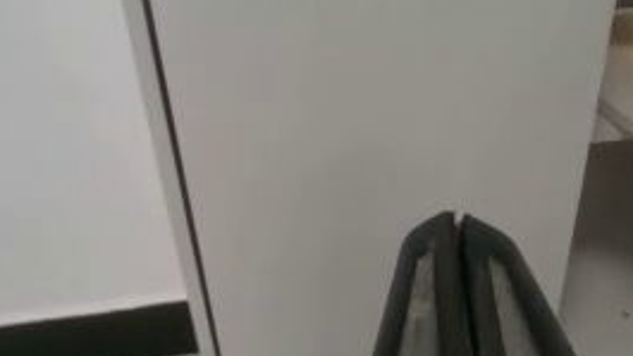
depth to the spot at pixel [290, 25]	45cm
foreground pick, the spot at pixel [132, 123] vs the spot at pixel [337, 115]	The spot at pixel [337, 115]
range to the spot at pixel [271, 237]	52cm
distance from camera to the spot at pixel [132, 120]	80cm
